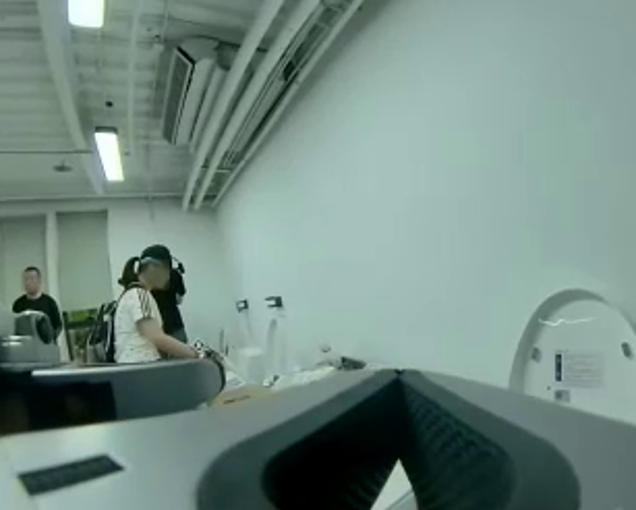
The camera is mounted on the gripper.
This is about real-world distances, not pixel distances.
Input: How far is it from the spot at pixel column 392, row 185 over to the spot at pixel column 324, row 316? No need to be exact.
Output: Roughly 1.1 meters in a straight line.
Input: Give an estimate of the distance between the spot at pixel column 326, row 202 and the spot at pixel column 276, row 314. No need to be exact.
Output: Estimated: 1.4 meters.
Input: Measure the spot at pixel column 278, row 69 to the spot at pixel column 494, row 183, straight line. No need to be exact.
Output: Best guess: 1.9 meters.
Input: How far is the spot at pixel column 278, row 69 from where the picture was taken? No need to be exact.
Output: 2.1 meters or so.
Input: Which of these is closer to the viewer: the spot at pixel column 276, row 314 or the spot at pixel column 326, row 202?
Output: That's the spot at pixel column 326, row 202.
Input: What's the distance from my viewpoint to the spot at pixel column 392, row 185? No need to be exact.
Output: Its depth is about 1.4 meters.
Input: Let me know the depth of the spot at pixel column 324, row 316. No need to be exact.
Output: Approximately 2.2 meters.
